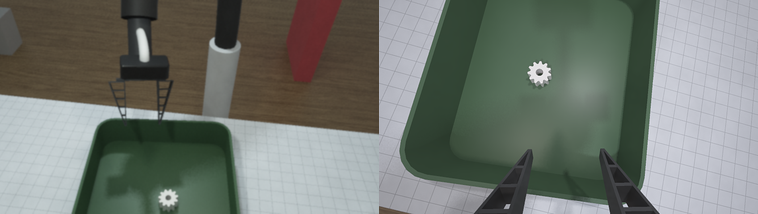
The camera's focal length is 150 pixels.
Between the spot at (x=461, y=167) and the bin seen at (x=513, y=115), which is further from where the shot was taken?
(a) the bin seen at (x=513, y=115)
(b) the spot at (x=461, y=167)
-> a
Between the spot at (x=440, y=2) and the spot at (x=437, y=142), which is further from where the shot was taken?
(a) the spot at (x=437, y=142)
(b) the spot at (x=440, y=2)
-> b
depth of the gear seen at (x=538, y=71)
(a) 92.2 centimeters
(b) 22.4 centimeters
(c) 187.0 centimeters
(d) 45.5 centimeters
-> b
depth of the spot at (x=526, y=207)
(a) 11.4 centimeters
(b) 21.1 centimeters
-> b
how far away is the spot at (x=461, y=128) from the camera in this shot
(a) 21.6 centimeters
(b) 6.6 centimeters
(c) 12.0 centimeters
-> a
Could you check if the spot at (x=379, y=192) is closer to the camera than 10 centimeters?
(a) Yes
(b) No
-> b
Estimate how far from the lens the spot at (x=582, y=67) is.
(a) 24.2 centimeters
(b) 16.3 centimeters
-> a
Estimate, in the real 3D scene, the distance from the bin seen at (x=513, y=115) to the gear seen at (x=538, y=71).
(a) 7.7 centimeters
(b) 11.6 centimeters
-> a
